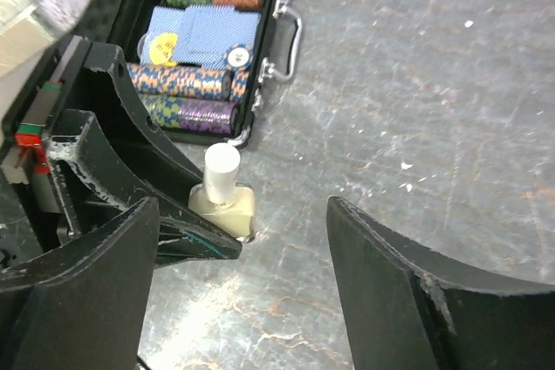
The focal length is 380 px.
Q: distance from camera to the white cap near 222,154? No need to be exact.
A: I'd say 7 in.
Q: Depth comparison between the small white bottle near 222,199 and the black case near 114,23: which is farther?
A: That would be the black case.
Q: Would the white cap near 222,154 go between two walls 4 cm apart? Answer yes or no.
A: Yes.
